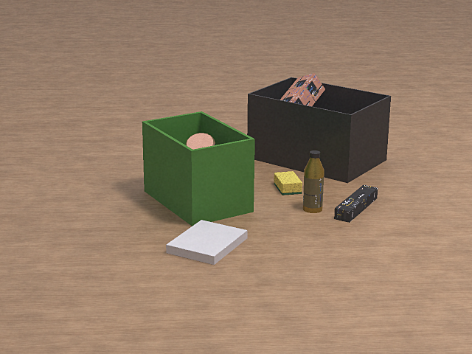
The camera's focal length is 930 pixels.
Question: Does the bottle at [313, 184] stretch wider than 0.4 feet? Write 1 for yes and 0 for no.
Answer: 0

